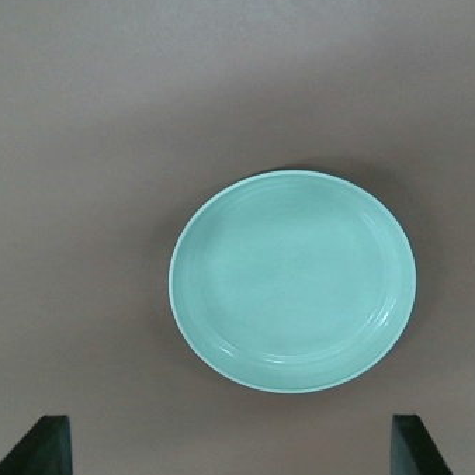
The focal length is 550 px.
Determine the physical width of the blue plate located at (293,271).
About 196 mm.
